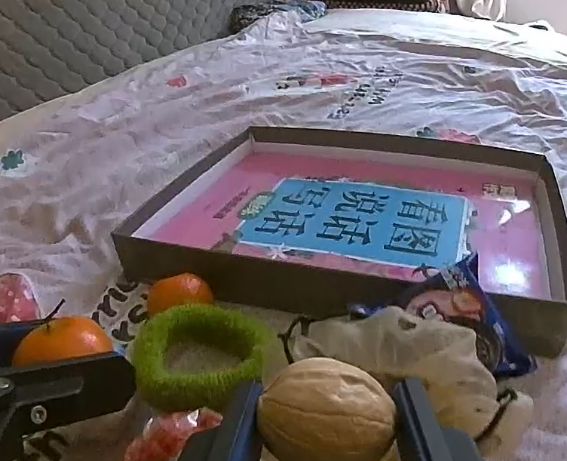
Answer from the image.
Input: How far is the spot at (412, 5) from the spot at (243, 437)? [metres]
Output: ~2.050 m
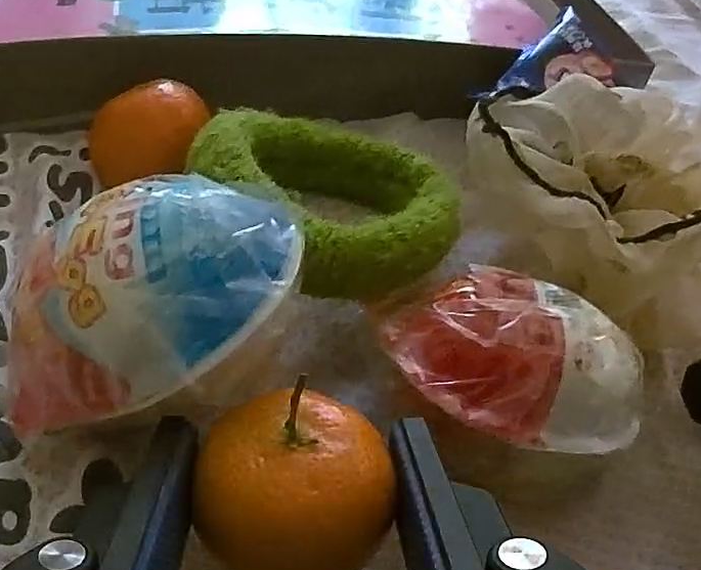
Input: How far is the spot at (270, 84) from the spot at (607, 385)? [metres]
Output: ~0.154 m
